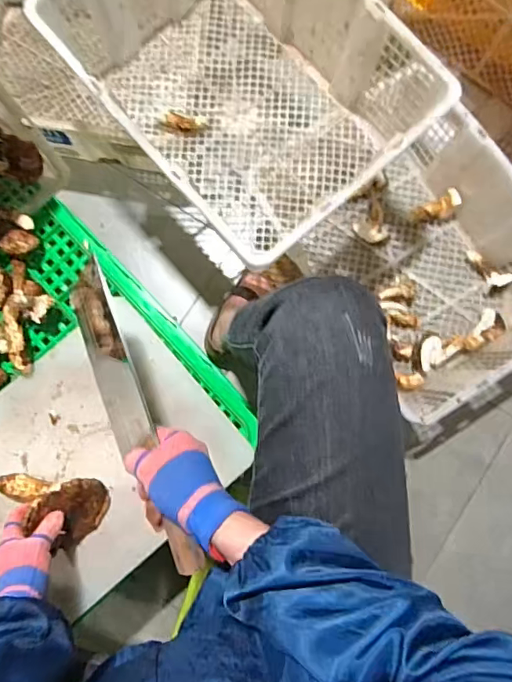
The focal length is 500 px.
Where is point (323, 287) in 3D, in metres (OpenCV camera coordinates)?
(0.059, -0.048, 0.447)

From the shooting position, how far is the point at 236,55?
0.805m

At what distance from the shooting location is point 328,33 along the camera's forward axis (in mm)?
740

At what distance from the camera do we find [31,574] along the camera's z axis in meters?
0.502

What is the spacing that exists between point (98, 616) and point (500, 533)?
69.0 centimetres

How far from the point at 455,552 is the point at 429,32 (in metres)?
0.965

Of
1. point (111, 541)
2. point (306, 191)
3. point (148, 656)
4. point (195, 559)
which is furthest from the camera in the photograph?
point (306, 191)

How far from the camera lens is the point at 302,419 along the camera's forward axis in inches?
17.16

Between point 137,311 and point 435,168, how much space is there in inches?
23.87

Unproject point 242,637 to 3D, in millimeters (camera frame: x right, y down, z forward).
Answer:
(-12, 254, 426)

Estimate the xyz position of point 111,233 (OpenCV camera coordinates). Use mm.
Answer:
(-272, -202, 922)

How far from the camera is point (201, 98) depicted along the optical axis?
2.593ft

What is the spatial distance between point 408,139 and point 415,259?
12.63 inches

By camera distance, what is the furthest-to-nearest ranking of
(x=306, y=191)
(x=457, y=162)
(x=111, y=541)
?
1. (x=457, y=162)
2. (x=306, y=191)
3. (x=111, y=541)

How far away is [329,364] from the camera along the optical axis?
1.402ft

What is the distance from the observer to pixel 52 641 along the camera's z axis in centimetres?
45.2

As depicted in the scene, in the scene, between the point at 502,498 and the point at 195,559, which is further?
the point at 502,498

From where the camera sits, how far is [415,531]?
2.914ft

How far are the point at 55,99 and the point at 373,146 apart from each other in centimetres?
61.3

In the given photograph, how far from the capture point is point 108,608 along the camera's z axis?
2.672ft

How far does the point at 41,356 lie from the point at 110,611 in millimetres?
458

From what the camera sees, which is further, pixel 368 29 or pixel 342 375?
pixel 368 29
